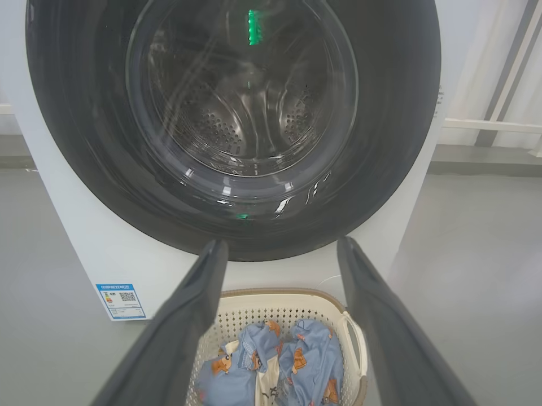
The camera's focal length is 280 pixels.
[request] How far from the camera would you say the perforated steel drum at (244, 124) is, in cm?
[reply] 43.0
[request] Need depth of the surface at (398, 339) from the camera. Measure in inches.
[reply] 2.8
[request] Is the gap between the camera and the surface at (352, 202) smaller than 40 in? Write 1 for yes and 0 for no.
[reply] 1
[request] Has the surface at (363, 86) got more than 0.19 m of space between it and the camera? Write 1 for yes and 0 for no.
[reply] 1
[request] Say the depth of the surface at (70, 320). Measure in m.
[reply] 0.613
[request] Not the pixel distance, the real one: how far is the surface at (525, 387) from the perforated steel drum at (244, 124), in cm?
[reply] 71.6
